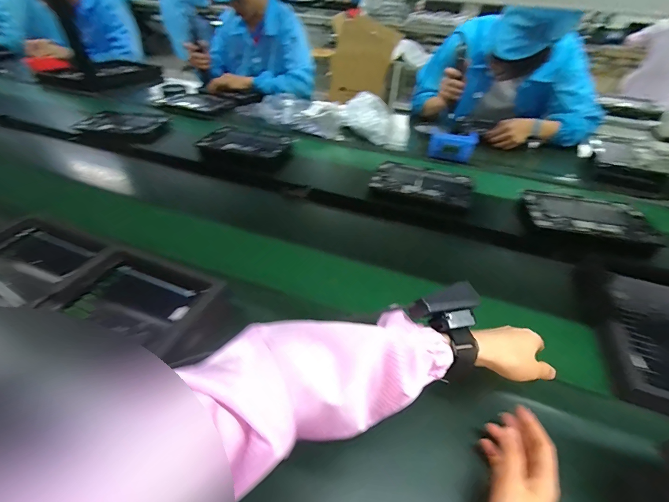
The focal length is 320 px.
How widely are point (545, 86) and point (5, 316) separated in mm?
1526

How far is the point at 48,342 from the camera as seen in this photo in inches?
17.75

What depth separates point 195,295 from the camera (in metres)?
0.487

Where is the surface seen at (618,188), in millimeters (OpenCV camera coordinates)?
(821, -181, 931)

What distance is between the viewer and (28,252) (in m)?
0.562

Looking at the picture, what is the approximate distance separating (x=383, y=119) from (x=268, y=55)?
745mm

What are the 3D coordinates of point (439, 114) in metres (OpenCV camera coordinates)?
(0.406, -0.523, 1.241)

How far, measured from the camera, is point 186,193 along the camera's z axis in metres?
1.073

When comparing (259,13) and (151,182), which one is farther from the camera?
(259,13)

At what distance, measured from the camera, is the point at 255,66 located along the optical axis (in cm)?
156.3

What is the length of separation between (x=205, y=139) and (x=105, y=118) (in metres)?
0.456

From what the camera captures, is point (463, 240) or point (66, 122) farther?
point (66, 122)

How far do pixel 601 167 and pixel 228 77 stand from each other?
4.512ft

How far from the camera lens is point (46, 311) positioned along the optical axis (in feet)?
1.496

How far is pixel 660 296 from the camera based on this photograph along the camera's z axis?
0.607m

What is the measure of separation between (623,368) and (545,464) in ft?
0.755

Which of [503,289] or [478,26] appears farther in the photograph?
[478,26]

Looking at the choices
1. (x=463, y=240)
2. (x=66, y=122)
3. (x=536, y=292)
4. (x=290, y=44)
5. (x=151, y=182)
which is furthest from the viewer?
(x=290, y=44)

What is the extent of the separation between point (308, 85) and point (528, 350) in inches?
56.42

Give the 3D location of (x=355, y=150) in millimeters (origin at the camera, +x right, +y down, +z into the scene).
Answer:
(73, -350, 1127)

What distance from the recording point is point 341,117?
1.095 metres

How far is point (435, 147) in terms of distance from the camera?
1006 mm

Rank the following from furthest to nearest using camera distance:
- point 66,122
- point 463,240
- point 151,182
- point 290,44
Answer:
point 290,44 → point 66,122 → point 151,182 → point 463,240
